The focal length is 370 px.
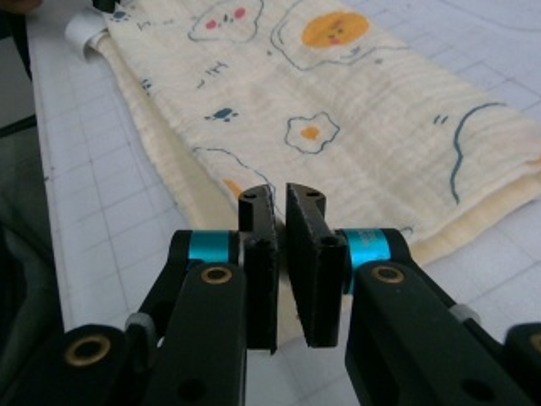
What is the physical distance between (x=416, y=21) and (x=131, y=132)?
0.628 ft

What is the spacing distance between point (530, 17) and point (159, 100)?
0.22 meters

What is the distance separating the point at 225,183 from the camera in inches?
6.62

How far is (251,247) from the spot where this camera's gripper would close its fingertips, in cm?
3.7

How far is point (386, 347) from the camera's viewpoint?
0.193 ft

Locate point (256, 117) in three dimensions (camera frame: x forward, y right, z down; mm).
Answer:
(204, -8, -47)

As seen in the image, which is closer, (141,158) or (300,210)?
(300,210)

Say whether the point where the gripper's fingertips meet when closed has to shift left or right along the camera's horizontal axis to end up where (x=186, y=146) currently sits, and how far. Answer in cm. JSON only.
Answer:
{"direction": "left", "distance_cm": 4.4}

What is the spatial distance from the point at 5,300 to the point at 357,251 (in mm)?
270

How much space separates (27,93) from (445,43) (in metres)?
1.67

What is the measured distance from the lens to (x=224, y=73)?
0.23 m

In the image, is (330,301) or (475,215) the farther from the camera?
(475,215)

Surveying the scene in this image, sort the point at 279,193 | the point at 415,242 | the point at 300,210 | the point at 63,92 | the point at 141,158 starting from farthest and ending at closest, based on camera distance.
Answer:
the point at 63,92 > the point at 141,158 > the point at 279,193 > the point at 415,242 > the point at 300,210

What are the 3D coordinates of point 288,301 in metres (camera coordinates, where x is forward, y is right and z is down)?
(0.126, 0.006, 0.033)

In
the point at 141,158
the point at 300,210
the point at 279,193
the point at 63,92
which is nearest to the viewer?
the point at 300,210

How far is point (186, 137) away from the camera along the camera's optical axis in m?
0.20

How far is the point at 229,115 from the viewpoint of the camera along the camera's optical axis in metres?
0.21

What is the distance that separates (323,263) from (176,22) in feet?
0.89

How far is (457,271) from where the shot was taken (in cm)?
13.9

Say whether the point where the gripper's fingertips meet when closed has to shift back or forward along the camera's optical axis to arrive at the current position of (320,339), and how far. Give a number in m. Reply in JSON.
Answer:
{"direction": "back", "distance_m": 0.032}

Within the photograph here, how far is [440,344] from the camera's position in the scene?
0.177 ft

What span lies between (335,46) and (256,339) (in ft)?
0.65

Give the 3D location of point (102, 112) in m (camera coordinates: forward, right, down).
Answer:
(0.227, -0.108, -0.058)

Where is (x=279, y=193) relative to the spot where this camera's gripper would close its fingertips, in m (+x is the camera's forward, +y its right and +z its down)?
(0.055, 0.005, -0.011)

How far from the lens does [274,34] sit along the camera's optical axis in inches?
9.88

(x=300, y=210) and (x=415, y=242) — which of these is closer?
(x=300, y=210)

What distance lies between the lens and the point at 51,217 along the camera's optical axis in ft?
0.58
